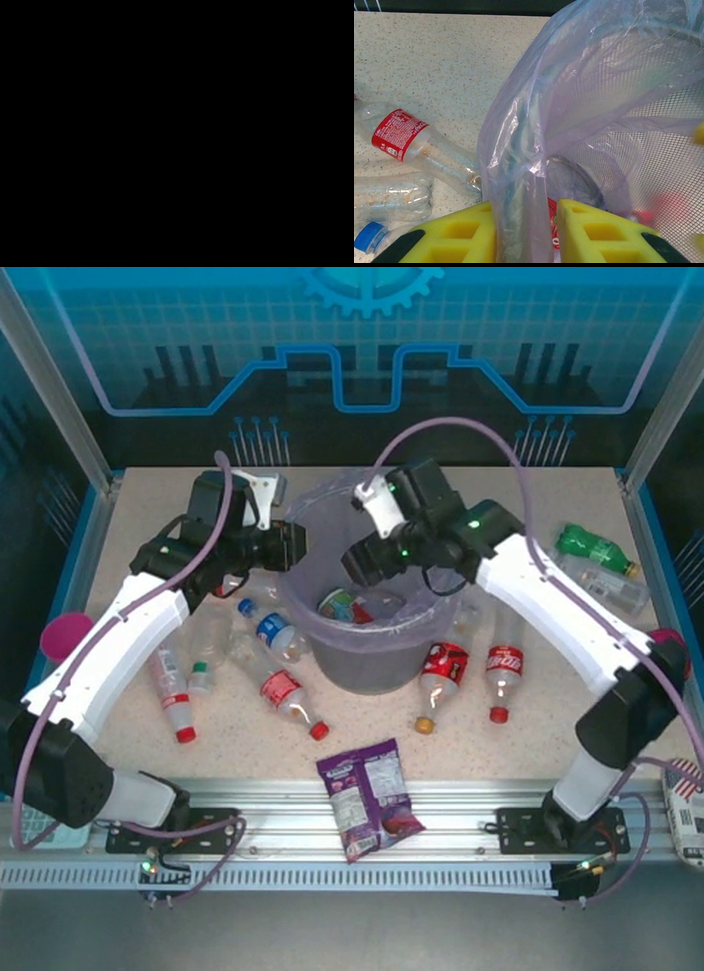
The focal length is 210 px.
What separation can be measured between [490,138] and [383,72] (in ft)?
1.234

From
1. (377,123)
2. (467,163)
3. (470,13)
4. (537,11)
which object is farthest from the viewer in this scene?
(537,11)

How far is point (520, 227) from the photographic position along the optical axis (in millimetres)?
69

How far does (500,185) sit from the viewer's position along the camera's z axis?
0.071 meters

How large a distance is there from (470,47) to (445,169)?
25.3 cm

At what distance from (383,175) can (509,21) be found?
0.407 m

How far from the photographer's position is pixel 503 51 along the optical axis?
0.456 meters

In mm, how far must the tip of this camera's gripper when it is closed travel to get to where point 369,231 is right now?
257

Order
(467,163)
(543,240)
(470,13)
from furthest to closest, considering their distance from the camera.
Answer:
1. (470,13)
2. (467,163)
3. (543,240)

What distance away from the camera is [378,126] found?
0.884ft

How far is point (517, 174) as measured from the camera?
0.233 feet

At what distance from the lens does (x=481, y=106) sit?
1.282 ft

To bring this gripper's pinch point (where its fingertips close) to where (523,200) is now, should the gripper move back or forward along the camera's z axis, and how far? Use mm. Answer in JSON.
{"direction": "back", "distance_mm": 23}

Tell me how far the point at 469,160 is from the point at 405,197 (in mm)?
103

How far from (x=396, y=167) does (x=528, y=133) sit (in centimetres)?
30.8

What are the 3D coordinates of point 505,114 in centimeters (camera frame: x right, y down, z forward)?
(-0.9, -0.6, 7.7)

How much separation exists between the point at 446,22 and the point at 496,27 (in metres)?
0.104

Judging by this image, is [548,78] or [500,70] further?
[500,70]

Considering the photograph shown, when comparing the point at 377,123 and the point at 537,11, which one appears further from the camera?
the point at 537,11

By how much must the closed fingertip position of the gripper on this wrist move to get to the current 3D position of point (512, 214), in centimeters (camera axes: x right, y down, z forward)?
(-0.7, -0.7, -2.4)

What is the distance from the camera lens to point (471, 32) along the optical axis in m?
0.447

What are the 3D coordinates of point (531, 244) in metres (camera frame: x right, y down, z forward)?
(0.001, 0.038, 0.071)

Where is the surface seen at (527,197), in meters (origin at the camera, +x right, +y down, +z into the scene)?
(-0.001, 0.022, 0.070)

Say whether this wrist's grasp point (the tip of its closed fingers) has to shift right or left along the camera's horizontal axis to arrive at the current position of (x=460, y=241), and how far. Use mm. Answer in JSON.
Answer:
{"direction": "left", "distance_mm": 20}

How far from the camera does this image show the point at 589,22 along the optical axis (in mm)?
106

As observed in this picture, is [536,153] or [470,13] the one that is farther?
[470,13]

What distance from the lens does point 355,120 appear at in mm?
308
